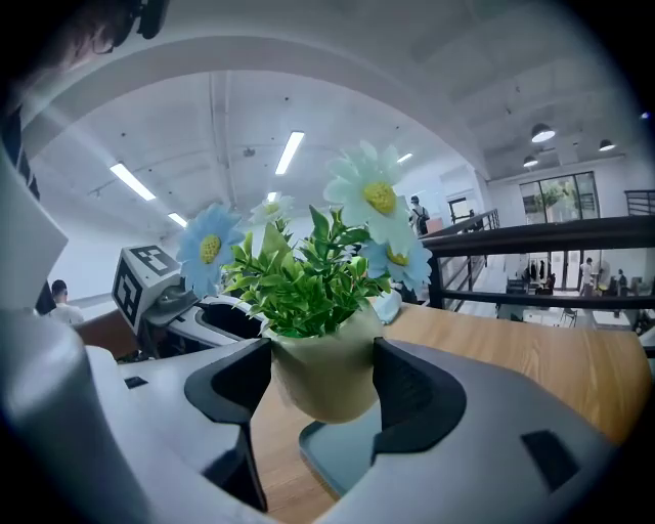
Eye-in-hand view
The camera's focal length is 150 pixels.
Question: Depth estimate for pixel (462, 265), please. Tell me briefly.
Answer: I'd estimate 47.6 inches.

Question: Depth estimate for pixel (395, 293), please. Tell me briefly.
Answer: I'd estimate 25.2 inches.

Question: Depth estimate for pixel (456, 330), please. Tell me briefly.
Answer: I'd estimate 14.5 inches.

Question: Depth estimate for pixel (311, 294), please. Tell me briefly.
Answer: I'd estimate 3.3 inches.

Question: Depth estimate for pixel (399, 146), please. Tell me briefly.
Answer: I'd estimate 146.7 inches.

Question: Depth estimate for pixel (441, 226), please. Tell me briefly.
Answer: I'd estimate 80.0 inches.

Question: Give me the range from the camera to pixel (441, 314). Tell me briefly.
Answer: Looks like 18.6 inches.

Question: Please give distance of pixel (399, 146) from pixel (311, 294). Tell me briefly.
Answer: About 217.9 inches apart.

